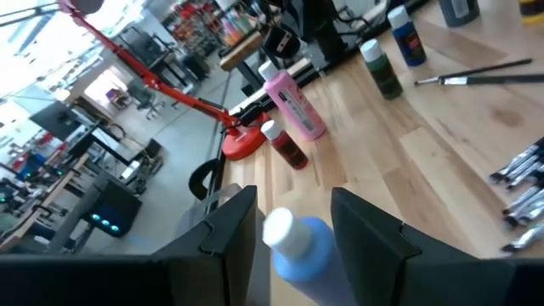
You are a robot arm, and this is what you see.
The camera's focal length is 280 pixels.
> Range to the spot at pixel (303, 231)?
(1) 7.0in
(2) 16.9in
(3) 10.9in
1
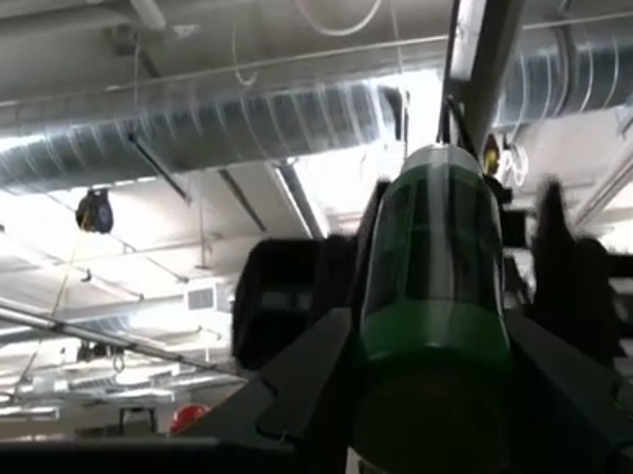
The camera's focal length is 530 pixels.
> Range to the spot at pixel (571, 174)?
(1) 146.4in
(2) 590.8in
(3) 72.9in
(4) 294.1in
1
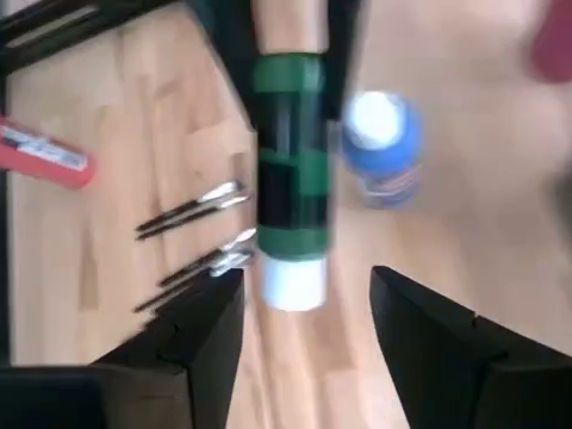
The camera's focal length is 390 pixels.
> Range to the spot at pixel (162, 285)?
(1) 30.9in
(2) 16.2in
2
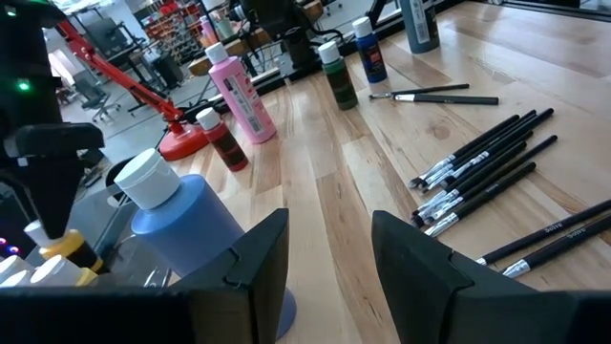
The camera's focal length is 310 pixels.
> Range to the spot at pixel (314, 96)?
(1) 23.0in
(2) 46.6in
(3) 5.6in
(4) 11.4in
1
